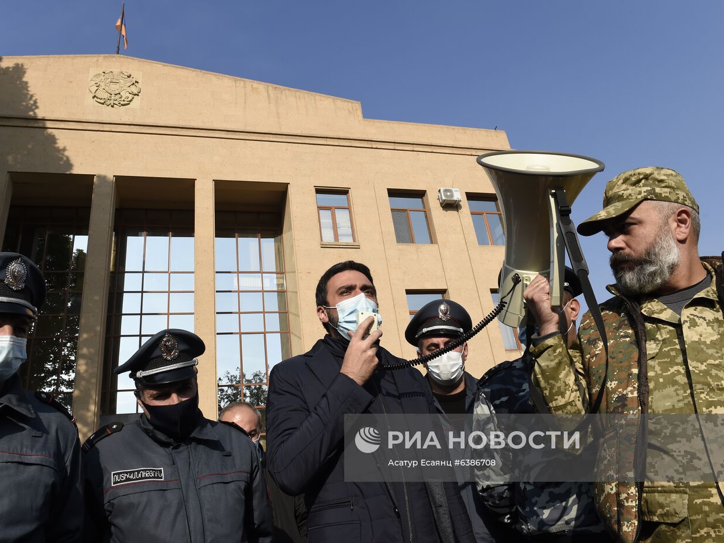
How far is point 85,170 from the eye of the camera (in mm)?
13449

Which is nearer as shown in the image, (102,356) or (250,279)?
(102,356)

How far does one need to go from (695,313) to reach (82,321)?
41.3 ft

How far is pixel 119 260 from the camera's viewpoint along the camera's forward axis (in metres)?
14.8

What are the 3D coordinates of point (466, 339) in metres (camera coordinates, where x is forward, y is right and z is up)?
(2.72, 0.54, -0.35)

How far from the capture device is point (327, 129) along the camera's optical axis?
15.9m

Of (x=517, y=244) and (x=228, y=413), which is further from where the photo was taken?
(x=228, y=413)

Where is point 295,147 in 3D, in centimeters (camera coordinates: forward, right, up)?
(1531, -200, 370)

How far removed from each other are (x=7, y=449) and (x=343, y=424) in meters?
1.44

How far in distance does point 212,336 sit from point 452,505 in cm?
1082

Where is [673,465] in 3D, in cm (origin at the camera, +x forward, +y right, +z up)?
(196, 115, -72)

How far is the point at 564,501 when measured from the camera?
247cm

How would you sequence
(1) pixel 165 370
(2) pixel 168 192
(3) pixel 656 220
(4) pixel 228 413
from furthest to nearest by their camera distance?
1. (2) pixel 168 192
2. (4) pixel 228 413
3. (1) pixel 165 370
4. (3) pixel 656 220

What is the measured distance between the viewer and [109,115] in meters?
14.1

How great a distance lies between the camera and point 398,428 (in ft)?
8.08

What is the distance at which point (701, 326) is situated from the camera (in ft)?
7.02

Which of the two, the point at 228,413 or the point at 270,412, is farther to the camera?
the point at 228,413

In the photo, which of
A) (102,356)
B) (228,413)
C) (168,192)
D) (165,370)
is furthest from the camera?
(168,192)

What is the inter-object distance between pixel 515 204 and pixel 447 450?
4.21 ft

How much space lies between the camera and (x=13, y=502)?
2080 mm

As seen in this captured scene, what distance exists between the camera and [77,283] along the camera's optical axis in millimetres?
14247

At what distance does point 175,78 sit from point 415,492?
15651 mm

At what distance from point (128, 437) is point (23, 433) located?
0.60m
